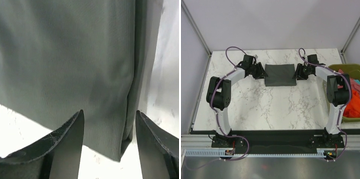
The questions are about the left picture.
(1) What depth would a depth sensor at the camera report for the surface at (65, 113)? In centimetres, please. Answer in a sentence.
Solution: Along the camera's viewing axis, the surface at (65, 113) is 19.7cm out.
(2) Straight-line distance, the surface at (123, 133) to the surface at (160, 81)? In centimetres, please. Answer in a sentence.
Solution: The vector from the surface at (123, 133) to the surface at (160, 81) has a length of 5.7cm.
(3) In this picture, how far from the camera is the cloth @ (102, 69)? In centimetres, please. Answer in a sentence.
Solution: Measured from the camera, the cloth @ (102, 69) is 16.4cm away.
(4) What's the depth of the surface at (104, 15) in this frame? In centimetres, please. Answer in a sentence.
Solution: The surface at (104, 15) has a depth from the camera of 14.7cm.
